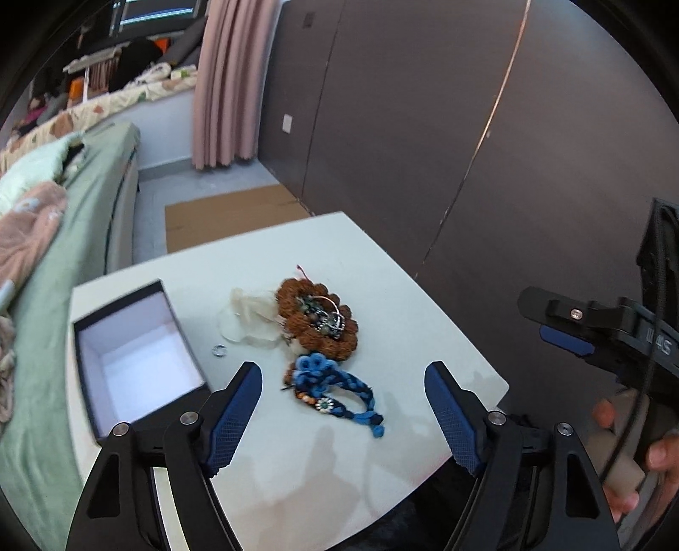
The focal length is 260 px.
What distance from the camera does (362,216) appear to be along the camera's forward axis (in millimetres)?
916

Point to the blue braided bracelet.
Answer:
(335, 392)

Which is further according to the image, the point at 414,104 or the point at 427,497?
the point at 414,104

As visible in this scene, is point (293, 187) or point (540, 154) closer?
point (540, 154)

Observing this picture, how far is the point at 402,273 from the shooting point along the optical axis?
349mm

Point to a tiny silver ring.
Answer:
[220, 350]

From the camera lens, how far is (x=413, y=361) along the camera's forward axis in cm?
26.1

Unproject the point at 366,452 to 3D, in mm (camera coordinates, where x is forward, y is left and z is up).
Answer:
(190, -21, -133)

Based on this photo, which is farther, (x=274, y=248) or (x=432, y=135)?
(x=432, y=135)

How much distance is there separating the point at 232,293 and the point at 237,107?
150.7 cm

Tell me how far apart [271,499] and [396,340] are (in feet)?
0.658

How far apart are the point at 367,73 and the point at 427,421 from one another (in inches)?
37.83

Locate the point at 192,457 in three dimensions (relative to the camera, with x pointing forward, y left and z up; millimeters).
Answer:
(52, 40, -44)

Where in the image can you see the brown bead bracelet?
[316, 324]

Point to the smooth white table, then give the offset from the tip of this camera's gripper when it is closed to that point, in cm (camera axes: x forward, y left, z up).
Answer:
[382, 271], offset (21.4, -5.5, 6.5)

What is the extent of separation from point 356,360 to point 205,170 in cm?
169.3

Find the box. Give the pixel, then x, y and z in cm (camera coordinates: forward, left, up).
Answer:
(136, 356), at (19.2, 20.1, -6.1)

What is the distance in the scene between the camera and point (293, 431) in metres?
0.192

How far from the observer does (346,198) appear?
3.127 feet

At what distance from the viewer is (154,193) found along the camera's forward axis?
1.132 m

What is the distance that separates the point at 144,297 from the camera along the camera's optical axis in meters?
0.187

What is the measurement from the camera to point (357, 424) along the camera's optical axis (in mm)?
207
